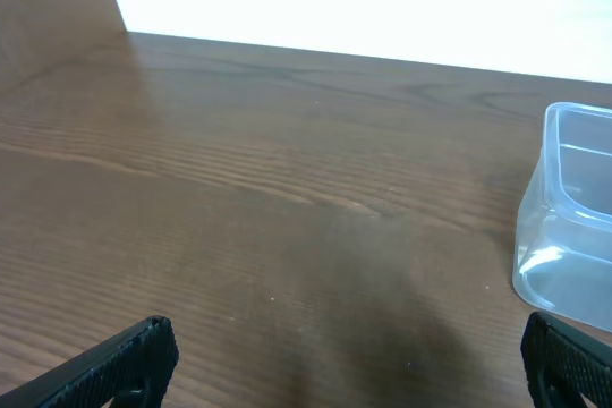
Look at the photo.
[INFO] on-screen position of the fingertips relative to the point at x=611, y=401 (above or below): above
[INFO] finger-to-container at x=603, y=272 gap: 20 centimeters
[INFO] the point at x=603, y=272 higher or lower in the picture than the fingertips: higher
